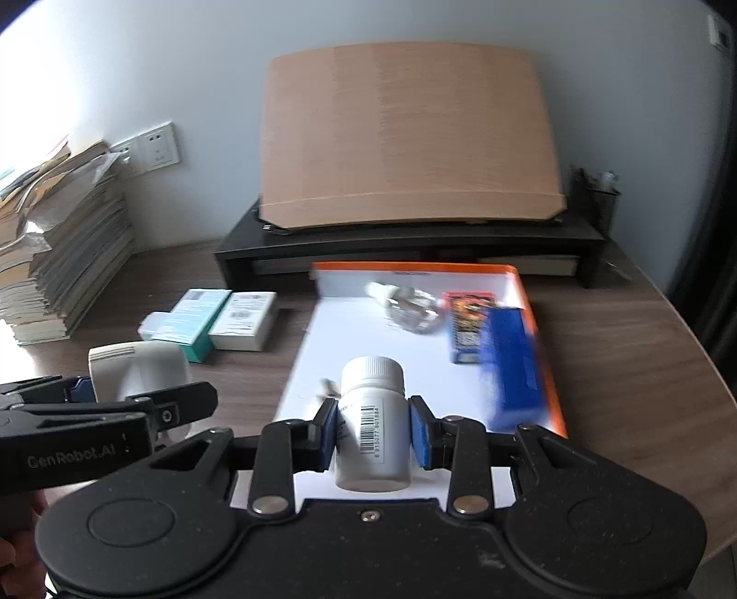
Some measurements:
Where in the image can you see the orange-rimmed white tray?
(544, 369)
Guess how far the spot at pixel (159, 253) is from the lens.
581 mm
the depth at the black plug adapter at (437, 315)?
no black plug adapter in view
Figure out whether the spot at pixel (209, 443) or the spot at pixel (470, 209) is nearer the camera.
the spot at pixel (209, 443)
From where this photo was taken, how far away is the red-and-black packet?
328 mm
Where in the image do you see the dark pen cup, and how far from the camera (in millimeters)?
(597, 203), 439 mm
